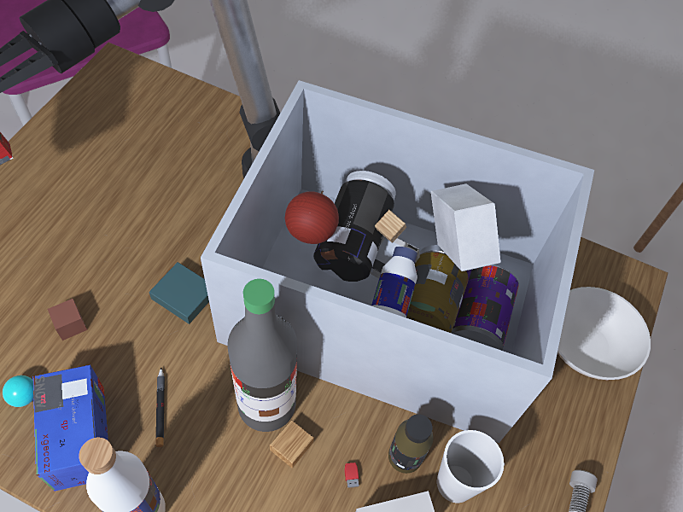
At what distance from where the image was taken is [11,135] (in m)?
2.187

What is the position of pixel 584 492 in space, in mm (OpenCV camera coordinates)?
(299, 292, 872)

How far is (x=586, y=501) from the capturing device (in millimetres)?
872

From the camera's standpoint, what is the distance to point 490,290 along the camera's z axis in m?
0.956

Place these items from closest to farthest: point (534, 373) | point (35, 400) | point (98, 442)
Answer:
point (98, 442) < point (534, 373) < point (35, 400)

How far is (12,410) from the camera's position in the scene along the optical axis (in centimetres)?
90.5

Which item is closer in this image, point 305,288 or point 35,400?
point 305,288

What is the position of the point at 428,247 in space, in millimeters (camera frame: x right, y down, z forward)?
(119, -11, 975)

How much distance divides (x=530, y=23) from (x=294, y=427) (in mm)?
2176

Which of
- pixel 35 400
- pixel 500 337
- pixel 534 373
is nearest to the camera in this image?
pixel 534 373

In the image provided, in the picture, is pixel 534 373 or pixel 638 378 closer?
pixel 534 373

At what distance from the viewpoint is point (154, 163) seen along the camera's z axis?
1131 millimetres

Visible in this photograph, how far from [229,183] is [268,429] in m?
0.408

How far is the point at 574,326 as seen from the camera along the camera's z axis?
101.7 centimetres

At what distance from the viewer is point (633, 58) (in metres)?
2.557

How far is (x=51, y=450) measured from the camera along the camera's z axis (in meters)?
0.807

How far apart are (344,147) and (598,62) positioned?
186.1cm

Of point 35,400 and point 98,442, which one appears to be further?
point 35,400

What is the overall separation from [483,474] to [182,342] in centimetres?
43.2

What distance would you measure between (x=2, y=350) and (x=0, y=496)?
864 millimetres

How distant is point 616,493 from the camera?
1.717 metres

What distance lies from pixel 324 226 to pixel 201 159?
373 millimetres

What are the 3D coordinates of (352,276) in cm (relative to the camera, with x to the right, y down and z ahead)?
(1.4, 2.6, 91.7)
